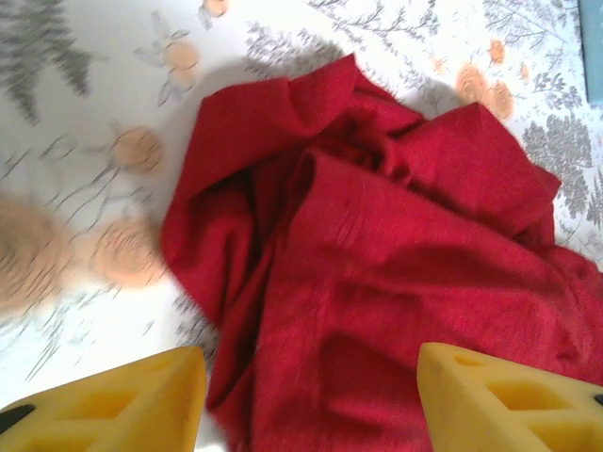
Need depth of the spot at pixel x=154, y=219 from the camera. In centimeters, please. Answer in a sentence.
Along the camera's viewing axis, the spot at pixel x=154, y=219 is 14.4 centimeters out.
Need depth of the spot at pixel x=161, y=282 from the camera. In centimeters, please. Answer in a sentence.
Along the camera's viewing axis, the spot at pixel x=161, y=282 is 14.5 centimeters out.
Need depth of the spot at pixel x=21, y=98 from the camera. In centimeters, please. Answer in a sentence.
Along the camera's viewing axis, the spot at pixel x=21, y=98 is 12.1 centimeters out.
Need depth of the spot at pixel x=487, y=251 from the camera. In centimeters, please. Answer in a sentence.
Along the camera's viewing axis, the spot at pixel x=487, y=251 is 17.3 centimeters out.
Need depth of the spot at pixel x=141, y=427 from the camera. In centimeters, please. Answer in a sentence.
Along the camera's viewing axis, the spot at pixel x=141, y=427 is 6.1 centimeters out.
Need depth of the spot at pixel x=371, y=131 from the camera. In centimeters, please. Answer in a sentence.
Along the camera's viewing axis, the spot at pixel x=371, y=131 is 17.9 centimeters out.
